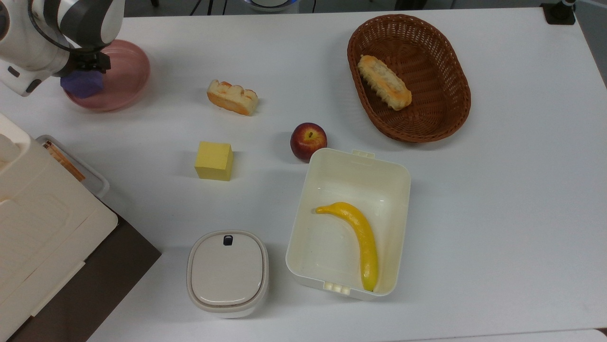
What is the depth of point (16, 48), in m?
0.623
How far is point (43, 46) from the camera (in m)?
0.676
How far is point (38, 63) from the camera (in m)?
0.701
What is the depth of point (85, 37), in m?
0.650
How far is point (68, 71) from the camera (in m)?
0.805
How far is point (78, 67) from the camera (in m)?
0.849
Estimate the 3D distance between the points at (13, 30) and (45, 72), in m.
0.143
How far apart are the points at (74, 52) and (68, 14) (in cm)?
19.4
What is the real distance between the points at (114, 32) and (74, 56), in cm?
18.2
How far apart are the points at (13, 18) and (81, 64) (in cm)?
24.4
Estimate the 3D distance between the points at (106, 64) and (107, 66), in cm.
0.4
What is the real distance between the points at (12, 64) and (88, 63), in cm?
16.2
